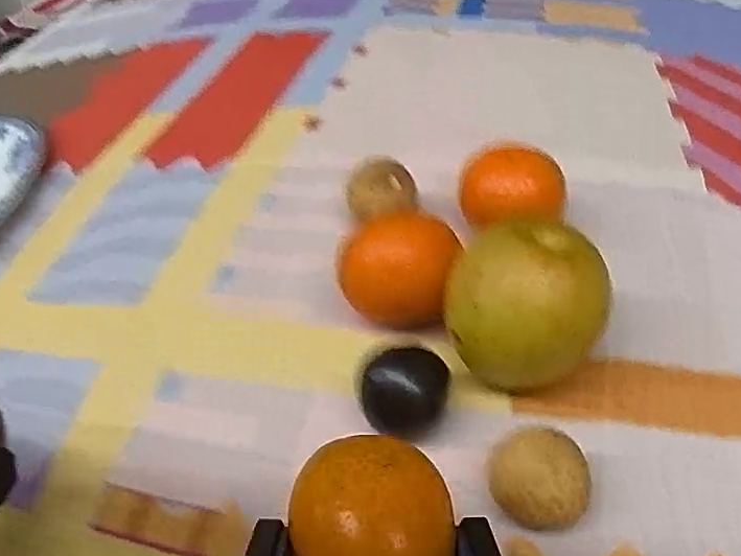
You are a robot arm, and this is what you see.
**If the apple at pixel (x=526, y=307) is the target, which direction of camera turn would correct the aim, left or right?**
right

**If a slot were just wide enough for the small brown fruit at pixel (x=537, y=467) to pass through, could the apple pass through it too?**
no

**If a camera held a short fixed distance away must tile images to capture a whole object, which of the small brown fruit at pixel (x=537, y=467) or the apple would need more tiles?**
the apple

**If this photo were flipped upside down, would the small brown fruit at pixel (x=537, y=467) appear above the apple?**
yes

